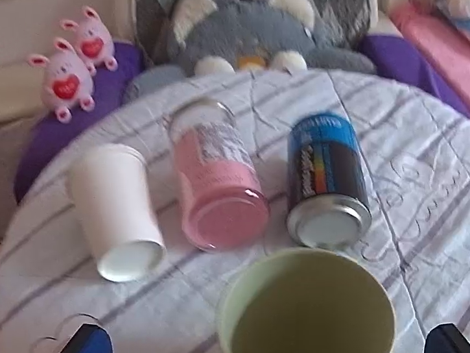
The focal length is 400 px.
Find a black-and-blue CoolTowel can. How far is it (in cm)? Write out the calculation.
Location: (330, 214)
Endpoints: (288, 181), (364, 181)
Size in pixels = 364 − 288 = 76 px
True size ≈ 5.8 cm
Depth = focal length × true size / size in pixels = 400 × 5.8 / 76 = 30.5 cm
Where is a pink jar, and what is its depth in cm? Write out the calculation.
Location: (225, 211)
Endpoints: (179, 187), (250, 160)
Size in pixels = √((250 − 179)² + (187 − 160)²) = 76 px
True size ≈ 5.8 cm
Depth = focal length × true size / size in pixels = 400 × 5.8 / 76 = 30.5 cm
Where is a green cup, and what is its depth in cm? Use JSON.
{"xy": [305, 322], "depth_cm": 22.4}
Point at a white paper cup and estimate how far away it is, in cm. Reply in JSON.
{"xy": [106, 185], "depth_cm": 28.2}
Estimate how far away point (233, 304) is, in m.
0.180
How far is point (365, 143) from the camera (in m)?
0.407
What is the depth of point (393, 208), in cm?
34.4
